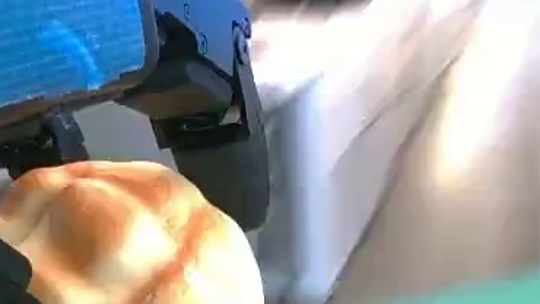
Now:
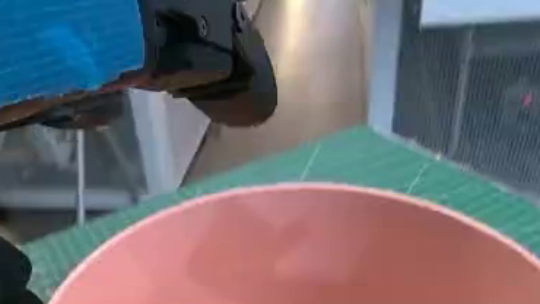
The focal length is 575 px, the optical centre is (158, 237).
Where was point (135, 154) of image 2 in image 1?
[293, 248]
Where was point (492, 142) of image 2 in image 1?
out of view
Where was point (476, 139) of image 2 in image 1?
out of view
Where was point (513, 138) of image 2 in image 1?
out of view
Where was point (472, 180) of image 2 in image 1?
out of view
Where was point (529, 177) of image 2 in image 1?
out of view
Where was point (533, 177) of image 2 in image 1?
out of view
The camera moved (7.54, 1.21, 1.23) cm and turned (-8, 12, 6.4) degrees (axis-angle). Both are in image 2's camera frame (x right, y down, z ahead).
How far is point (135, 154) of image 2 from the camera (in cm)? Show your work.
Same point in image 1: (293, 248)
Lens distortion: small
Without the rotation = (293, 248) rotated by (8, -12, -6.4) degrees = (167, 160)
Parallax in x = 167 - 135 = 32 px
Pixels from centre = 167 - 158 = 9 px
Depth = (focal length × move right - pixels from centre × move ahead) / parallax = (575 × 7.54 - 9 × 1.23) / 32 = (4335.5 - 11.07) / 32 = 4324.43 / 32 = 135.1 cm
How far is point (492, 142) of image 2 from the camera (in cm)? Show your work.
Same point in image 1: out of view, so can't triangulate
Estimated depth ≈ 105.5 cm
